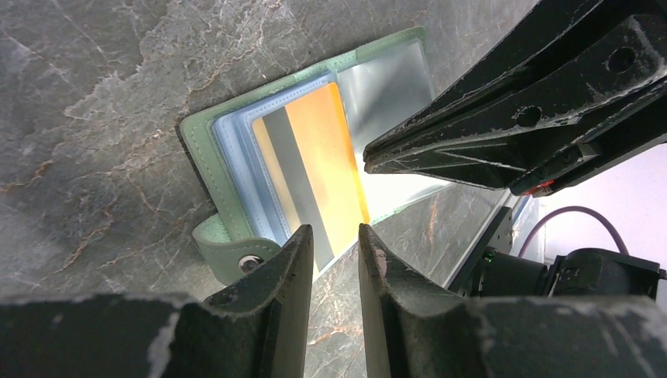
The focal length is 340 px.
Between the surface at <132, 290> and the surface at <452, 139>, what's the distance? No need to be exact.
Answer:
14 centimetres
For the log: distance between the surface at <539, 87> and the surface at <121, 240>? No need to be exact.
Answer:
17 centimetres
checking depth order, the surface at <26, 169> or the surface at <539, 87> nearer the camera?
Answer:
The surface at <26, 169>
